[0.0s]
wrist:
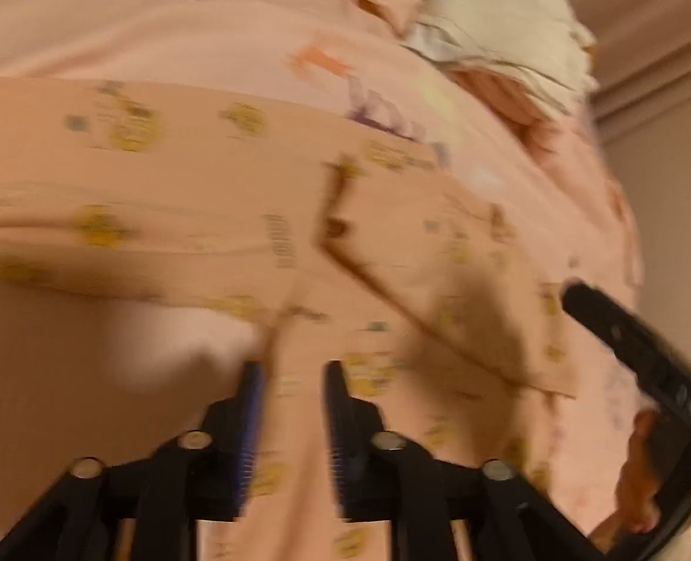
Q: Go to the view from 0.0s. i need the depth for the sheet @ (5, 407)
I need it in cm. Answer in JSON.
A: {"value_cm": 8.5}
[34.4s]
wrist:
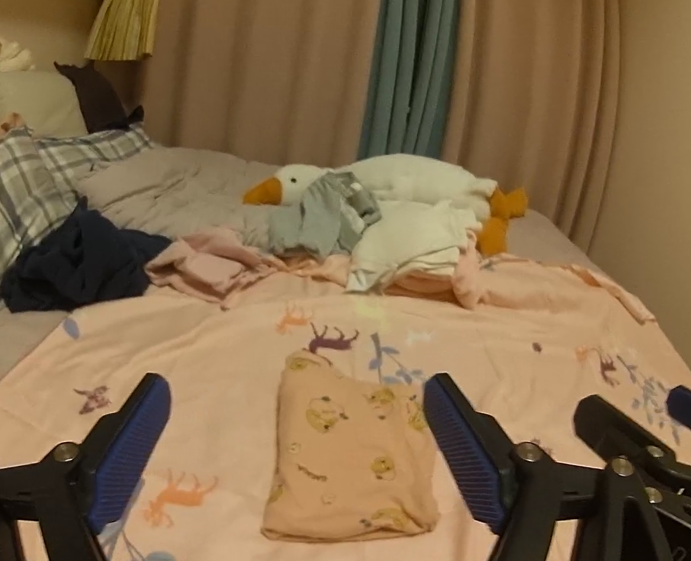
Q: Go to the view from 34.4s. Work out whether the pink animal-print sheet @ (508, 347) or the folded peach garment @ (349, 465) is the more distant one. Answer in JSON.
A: {"value": "pink animal-print sheet"}
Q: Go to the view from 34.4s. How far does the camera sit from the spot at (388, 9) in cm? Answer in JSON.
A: {"value_cm": 118.8}
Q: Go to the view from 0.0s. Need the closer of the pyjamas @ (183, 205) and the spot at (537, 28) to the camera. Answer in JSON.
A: {"value": "pyjamas @ (183, 205)"}
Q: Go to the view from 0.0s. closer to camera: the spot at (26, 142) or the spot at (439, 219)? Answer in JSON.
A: {"value": "spot at (26, 142)"}
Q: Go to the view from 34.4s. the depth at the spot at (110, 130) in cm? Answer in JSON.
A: {"value_cm": 102.9}
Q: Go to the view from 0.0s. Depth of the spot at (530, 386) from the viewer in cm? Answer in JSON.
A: {"value_cm": 31.6}
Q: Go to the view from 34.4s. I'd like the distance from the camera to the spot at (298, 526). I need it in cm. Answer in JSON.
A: {"value_cm": 26.3}
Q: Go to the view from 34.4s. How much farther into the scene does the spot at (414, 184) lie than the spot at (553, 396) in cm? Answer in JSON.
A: {"value_cm": 49.1}
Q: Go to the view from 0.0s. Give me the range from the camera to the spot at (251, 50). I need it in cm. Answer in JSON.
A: {"value_cm": 20.9}
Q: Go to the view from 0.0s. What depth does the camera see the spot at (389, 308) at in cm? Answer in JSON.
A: {"value_cm": 22.5}
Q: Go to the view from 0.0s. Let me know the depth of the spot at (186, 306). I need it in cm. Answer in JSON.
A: {"value_cm": 14.6}
